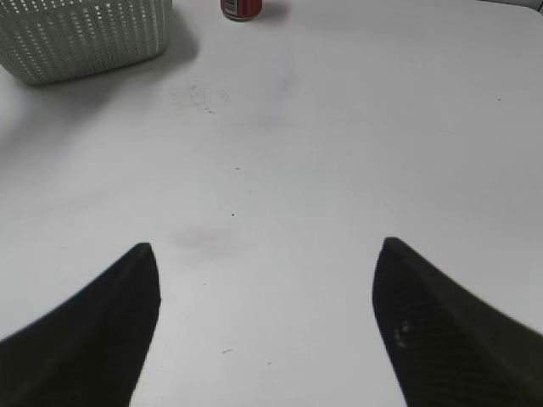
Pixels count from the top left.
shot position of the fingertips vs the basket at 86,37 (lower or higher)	lower
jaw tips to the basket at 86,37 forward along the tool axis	0.347 m
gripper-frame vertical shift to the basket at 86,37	0.037 m up
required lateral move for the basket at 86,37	left
